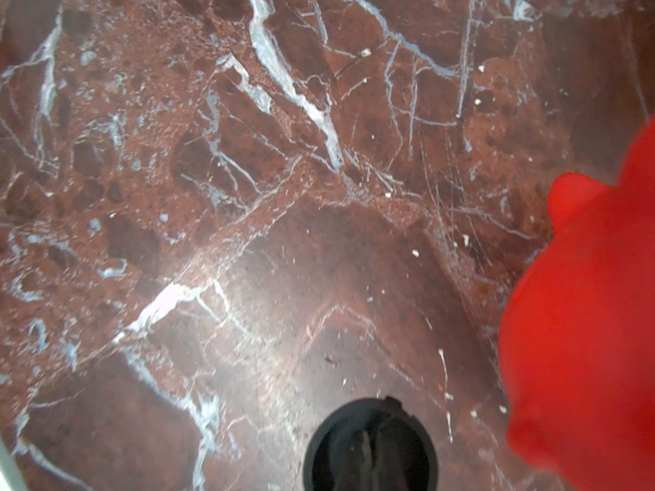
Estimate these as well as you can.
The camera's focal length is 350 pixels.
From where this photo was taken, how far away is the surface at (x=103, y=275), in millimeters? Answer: 200 mm.
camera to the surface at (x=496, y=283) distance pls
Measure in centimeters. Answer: 16.5 cm.
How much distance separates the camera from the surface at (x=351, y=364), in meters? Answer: 0.177 m.
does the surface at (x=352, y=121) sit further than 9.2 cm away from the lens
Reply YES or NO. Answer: YES.
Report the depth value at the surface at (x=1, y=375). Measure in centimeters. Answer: 21.0 cm.
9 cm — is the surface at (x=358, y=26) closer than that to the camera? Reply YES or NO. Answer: NO.
